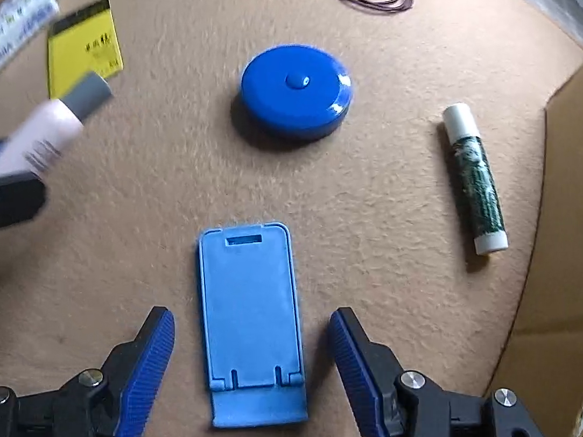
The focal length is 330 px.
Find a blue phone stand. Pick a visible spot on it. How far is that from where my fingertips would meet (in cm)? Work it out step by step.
Where the fingertips would meet: at (253, 320), depth ~ 12.9 cm
Blue phone stand: at (252, 329), depth ~ 12.1 cm
Ahead = object depth - fingertip depth = 12.1 - 12.9 = -0.8 cm
Right of the fingertips ~ 0.0 cm
Down from the fingertips ~ 0.1 cm
Distance = sqrt(ahead**2 + right**2 + down**2) = sqrt((-0.8)**2 + 0.0**2 + 0.1**2) = 0.8 cm
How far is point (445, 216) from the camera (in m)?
0.13
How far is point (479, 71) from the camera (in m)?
0.15
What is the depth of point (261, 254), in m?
0.13
